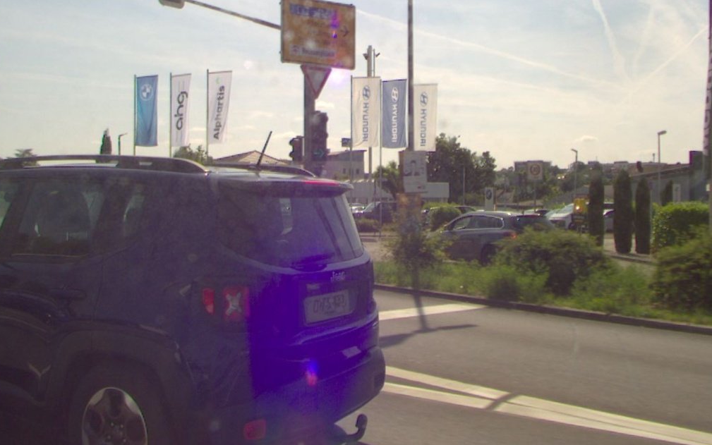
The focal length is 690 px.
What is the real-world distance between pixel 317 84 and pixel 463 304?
23.7 feet

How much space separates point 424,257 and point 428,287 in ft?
5.30

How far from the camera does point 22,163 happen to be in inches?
155

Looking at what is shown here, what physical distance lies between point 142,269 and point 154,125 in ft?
112

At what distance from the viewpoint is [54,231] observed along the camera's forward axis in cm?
356

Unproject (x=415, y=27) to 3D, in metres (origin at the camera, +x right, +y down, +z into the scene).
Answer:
(1.27, -4.03, 14.71)

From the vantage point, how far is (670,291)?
31.3 feet

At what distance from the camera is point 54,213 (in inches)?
138

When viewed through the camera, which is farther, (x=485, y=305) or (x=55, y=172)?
(x=485, y=305)

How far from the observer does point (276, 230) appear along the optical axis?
10.1 feet

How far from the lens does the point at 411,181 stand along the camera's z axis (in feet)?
48.5

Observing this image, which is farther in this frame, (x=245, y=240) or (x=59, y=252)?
(x=59, y=252)

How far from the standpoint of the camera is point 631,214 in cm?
2449

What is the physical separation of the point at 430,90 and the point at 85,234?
116 ft

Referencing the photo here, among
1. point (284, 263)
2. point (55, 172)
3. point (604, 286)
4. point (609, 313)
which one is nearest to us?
point (284, 263)

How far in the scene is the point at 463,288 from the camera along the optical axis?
11.6 metres

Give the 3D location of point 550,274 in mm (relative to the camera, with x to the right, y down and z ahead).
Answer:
(2981, 758, 10935)

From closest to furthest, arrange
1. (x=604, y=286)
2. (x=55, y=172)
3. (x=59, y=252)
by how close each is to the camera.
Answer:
(x=59, y=252) < (x=55, y=172) < (x=604, y=286)

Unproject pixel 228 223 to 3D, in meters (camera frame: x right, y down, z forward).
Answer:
(-0.58, 0.00, 3.12)

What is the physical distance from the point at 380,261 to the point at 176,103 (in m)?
34.0

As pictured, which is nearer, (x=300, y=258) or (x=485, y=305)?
(x=300, y=258)

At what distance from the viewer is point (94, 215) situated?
3787 mm

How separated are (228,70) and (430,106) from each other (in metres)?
11.3
